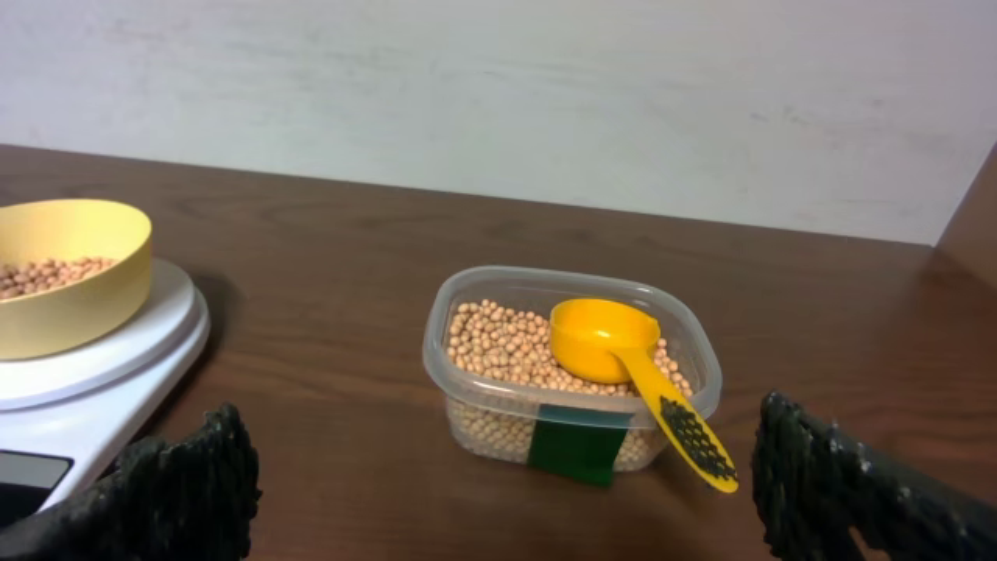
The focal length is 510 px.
Sideways, where's the bowl at 53,320 compared to the fingertips? Answer in cm.
=> Left 22.3 cm
Teleop check — nudging the hand 10 cm forward, would it still be short of the bowl at 53,320? Reply YES or NO.
=> YES
